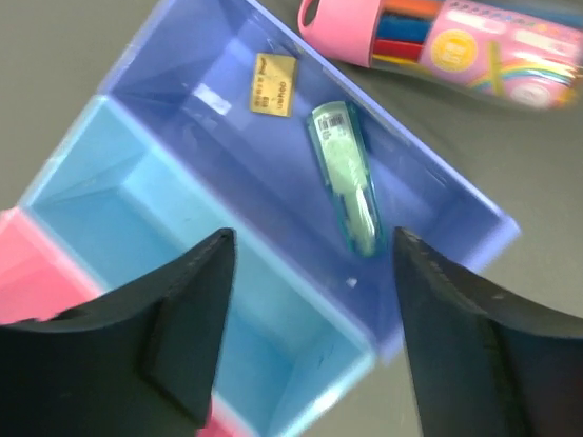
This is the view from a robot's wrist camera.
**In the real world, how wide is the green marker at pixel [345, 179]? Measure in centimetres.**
2.4 centimetres

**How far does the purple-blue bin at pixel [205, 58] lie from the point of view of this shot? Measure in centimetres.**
22.8 centimetres

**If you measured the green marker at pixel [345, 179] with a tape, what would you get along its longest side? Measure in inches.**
3.4 inches

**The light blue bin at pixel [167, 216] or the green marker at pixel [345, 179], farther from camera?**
The light blue bin

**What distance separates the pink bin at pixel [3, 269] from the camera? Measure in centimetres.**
22.9 centimetres

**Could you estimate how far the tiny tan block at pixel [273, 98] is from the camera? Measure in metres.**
0.224 metres

